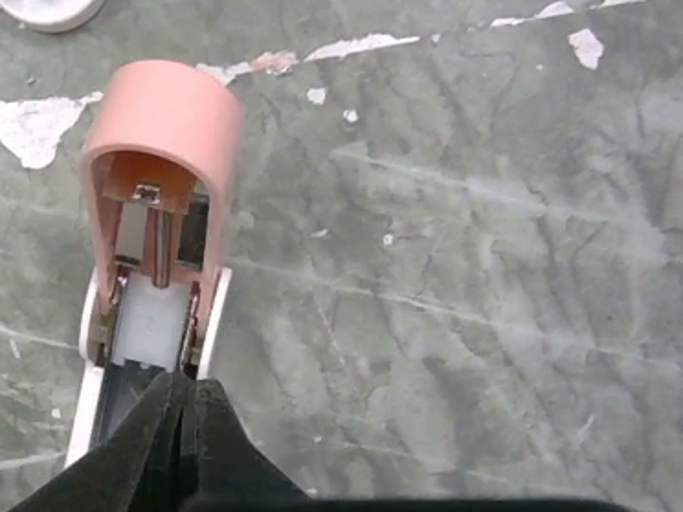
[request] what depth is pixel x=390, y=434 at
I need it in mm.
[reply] 187 mm.
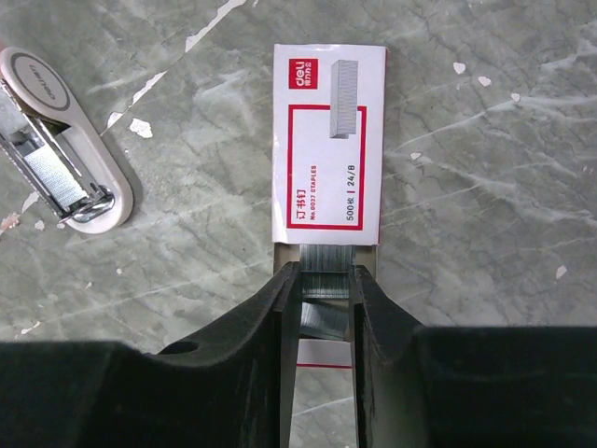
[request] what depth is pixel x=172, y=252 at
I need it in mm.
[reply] 173 mm.
